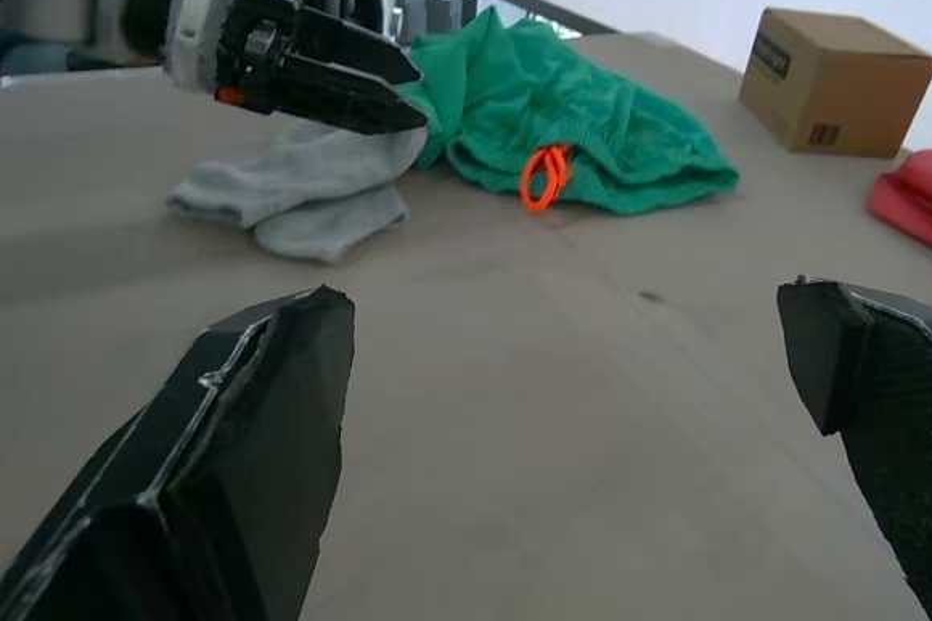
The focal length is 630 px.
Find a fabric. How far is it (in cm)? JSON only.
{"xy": [505, 94], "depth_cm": 48.2}
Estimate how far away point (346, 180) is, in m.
0.39
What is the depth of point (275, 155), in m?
0.42
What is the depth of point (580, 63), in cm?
52.4
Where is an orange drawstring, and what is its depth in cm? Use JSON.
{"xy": [555, 155], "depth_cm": 42.4}
